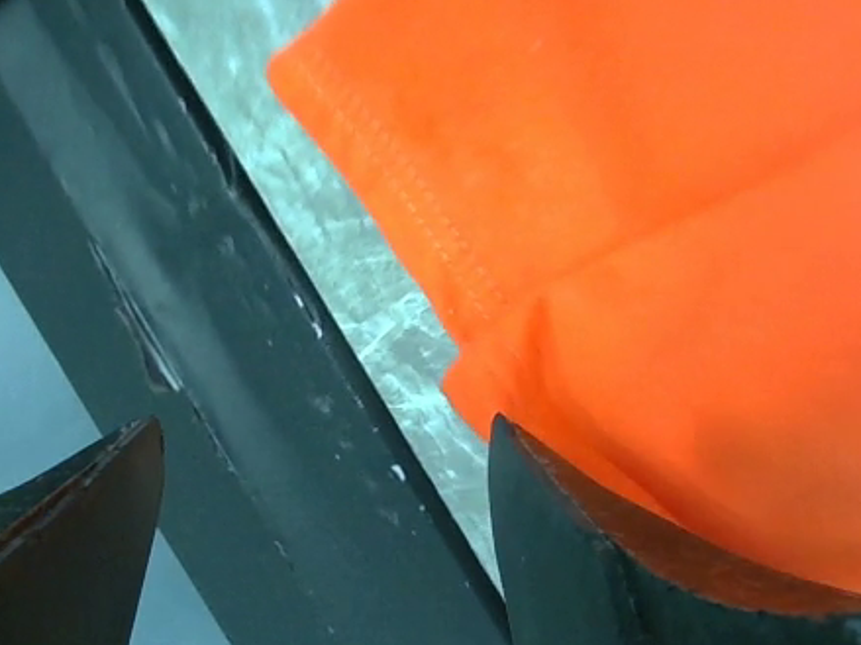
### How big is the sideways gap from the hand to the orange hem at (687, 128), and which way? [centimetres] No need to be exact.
8 to the right

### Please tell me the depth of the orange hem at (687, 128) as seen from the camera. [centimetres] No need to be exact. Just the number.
17

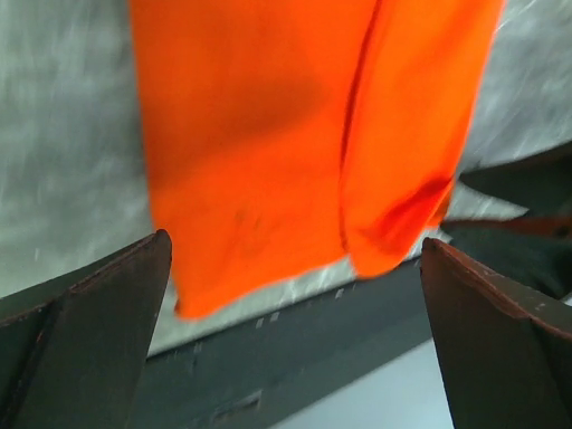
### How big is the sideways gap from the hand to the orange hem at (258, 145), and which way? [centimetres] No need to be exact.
2 to the left

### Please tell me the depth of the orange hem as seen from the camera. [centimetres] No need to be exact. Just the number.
20

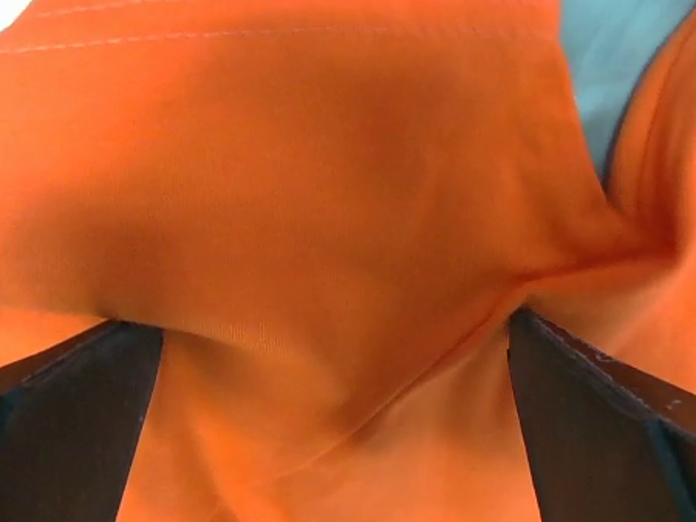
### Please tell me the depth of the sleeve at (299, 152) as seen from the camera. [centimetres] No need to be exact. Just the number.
13

